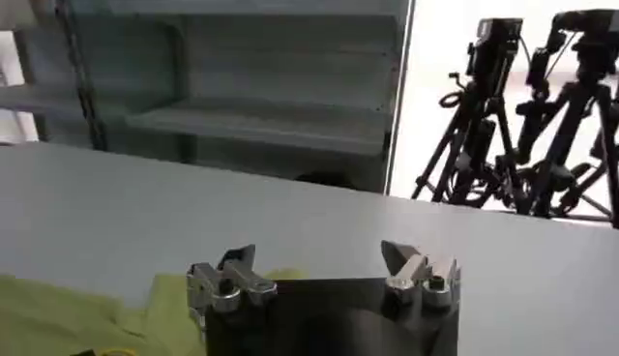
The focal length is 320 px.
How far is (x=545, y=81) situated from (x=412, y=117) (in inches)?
17.82

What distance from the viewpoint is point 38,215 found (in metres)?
0.422

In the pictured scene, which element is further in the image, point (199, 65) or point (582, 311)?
point (199, 65)

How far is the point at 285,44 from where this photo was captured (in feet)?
4.044

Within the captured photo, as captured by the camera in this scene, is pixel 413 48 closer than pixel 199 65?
Yes

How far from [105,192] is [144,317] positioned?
286mm

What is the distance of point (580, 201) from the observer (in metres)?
1.084

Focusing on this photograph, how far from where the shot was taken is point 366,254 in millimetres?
361

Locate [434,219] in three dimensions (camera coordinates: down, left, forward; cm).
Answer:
(4.8, -16.6, 43.7)

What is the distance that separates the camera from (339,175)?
1.332 meters

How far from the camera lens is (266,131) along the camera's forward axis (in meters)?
1.012

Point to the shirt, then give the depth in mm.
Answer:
(88, 314), 278 mm

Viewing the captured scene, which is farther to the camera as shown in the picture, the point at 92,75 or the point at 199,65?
the point at 199,65

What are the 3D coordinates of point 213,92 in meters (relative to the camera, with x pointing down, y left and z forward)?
(-0.401, 0.438, 1.397)

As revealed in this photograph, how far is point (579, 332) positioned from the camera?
0.274 metres

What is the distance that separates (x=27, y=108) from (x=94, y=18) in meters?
0.585

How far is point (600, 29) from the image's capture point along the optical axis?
0.806 m

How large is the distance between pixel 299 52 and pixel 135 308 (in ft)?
3.713
